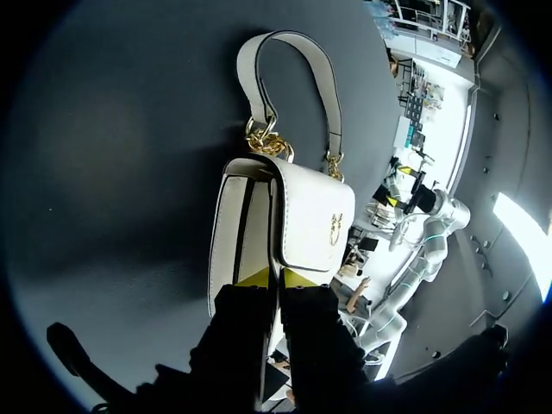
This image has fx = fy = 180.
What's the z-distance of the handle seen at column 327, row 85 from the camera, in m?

0.154 metres

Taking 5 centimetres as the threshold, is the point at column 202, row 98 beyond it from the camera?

yes

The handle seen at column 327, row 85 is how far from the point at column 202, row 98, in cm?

13.3 centimetres

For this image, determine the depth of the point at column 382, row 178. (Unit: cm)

130.4 centimetres

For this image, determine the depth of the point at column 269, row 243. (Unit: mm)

102 millimetres

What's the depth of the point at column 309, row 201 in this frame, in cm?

11.7 centimetres

